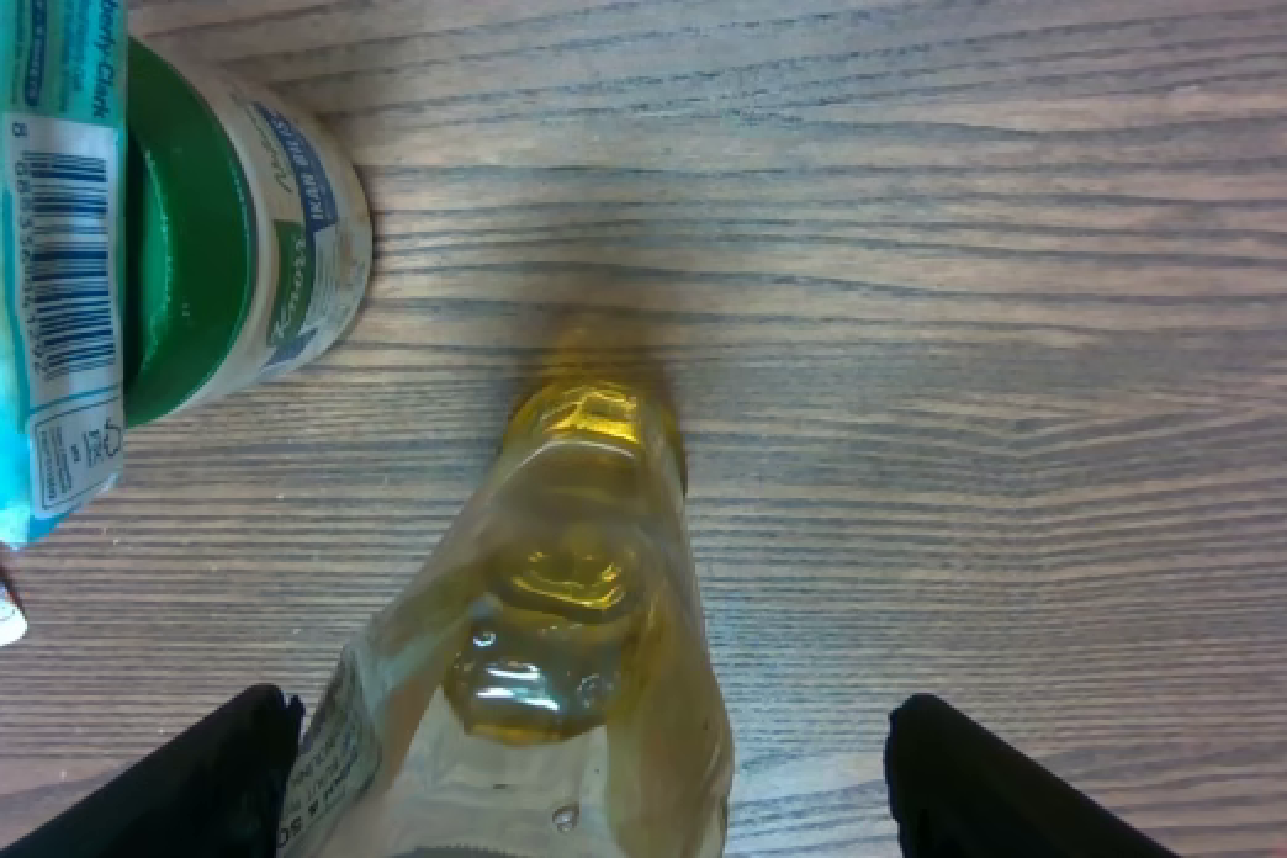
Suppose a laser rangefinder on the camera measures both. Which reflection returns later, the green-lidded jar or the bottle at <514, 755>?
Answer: the green-lidded jar
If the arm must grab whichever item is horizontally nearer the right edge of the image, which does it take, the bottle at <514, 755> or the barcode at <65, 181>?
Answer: the bottle
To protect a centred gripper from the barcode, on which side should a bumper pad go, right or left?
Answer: left
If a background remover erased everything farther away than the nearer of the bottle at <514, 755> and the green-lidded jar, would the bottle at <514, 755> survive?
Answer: yes
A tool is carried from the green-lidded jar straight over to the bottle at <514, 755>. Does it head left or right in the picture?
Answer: right
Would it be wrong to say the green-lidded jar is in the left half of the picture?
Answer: no
